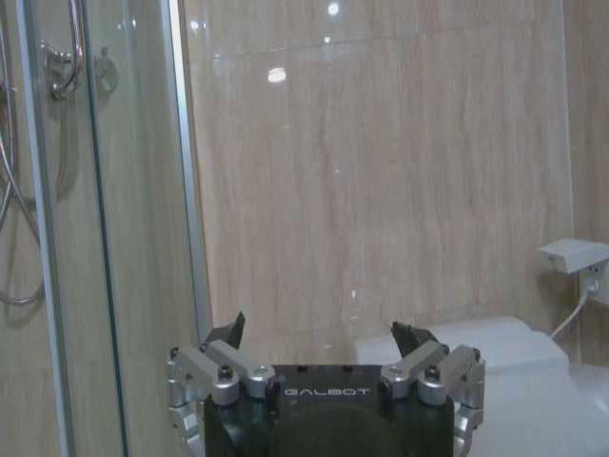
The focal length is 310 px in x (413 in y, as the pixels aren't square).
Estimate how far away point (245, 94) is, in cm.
84.5
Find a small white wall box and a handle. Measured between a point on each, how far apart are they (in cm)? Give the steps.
Small white wall box: at (569, 256), depth ≈ 74.9 cm
Handle: at (60, 89), depth ≈ 42.5 cm
Difference in the image plane ≈ 100.0 cm
Depth difference = 74.9 − 42.5 = 32.4 cm
Straight-line distance = √(difference in the image plane² + depth difference²) = √(100.0² + 32.4²) = 105.1 cm
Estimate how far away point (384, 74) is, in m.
0.849
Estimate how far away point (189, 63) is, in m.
0.841
